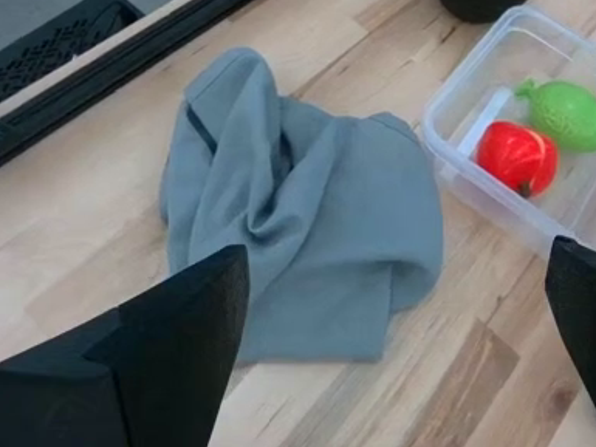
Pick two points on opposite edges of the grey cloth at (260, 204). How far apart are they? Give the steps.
True span: about 18.6 cm
Edges: (161, 206), (438, 202)
Span in pixels = sqrt((438 - 161)^2 + (206 - 202)^2) = 277 px
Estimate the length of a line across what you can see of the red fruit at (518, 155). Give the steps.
True span: about 6.1 cm
Edges: (485, 133), (553, 179)
Span in pixels = sqrt((553 - 485)^2 + (179 - 133)^2) = 82 px
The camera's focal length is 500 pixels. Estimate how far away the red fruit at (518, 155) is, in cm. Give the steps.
Depth = focal length * true span / span in pixels = 500 * 6.1 / 82 = 37.2 cm
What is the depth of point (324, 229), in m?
0.318
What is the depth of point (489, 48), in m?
0.390
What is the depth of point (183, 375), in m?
0.075
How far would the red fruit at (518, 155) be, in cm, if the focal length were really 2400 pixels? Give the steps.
Depth = focal length * true span / span in pixels = 2400 * 6.1 / 82 = 178.5 cm
